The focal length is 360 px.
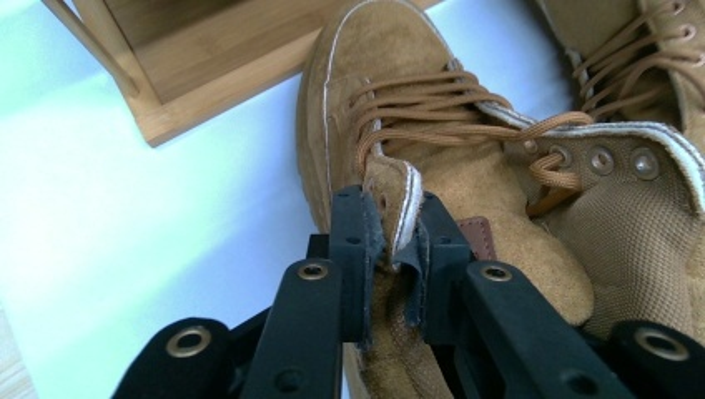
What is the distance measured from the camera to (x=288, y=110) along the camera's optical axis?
266 millimetres

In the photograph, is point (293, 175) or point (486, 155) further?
point (293, 175)

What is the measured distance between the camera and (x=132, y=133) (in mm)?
253

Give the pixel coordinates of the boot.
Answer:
(399, 75)

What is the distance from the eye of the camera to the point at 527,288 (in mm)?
69

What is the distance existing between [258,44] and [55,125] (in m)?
0.154

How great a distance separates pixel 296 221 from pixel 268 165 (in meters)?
0.046

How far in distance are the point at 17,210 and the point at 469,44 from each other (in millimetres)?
346

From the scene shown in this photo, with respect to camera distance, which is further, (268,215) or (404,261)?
(268,215)

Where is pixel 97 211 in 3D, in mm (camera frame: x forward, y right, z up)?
(235, -168, -8)

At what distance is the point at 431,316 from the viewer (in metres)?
0.085

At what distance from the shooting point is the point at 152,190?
24.2 cm

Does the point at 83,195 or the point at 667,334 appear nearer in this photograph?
the point at 667,334

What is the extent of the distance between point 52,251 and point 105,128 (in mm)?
89

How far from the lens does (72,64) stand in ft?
0.876

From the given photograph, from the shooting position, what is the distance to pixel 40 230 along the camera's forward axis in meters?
0.229

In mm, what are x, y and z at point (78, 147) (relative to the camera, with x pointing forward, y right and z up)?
(248, -190, 37)

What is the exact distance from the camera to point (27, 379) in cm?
20.5
